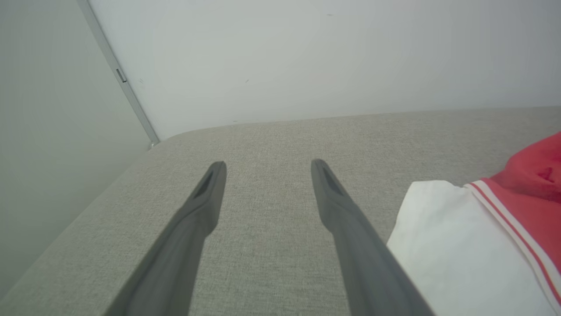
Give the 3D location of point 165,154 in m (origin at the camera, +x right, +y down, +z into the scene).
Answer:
(-0.200, 0.004, 0.378)

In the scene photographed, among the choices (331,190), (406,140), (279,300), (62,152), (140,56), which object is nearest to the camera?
(331,190)

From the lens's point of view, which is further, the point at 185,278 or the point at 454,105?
the point at 454,105

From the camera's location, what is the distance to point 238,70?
0.537 metres

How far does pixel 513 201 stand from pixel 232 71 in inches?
21.43

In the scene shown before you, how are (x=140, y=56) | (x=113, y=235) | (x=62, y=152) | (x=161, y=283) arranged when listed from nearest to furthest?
(x=161, y=283)
(x=113, y=235)
(x=62, y=152)
(x=140, y=56)

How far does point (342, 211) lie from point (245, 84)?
0.531 meters

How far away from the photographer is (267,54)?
50.6 centimetres

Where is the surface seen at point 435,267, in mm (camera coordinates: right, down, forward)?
(115, 84, 152)

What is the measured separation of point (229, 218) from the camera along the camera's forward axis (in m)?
0.219

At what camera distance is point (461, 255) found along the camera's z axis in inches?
6.07

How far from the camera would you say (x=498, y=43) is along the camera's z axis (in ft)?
1.383

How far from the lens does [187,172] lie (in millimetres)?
306

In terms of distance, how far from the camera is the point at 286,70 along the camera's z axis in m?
0.520

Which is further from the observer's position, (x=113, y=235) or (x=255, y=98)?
(x=255, y=98)

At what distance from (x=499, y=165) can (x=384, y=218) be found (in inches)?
6.05

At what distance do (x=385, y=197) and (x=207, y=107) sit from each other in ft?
1.747

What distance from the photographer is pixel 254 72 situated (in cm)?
53.5

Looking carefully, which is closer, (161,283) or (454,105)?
(161,283)

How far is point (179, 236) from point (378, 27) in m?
0.535

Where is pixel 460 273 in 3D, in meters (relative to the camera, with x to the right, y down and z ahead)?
(0.129, 0.086, 0.145)

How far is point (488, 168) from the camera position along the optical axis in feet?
0.719

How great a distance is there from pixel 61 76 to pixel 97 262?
0.449 meters
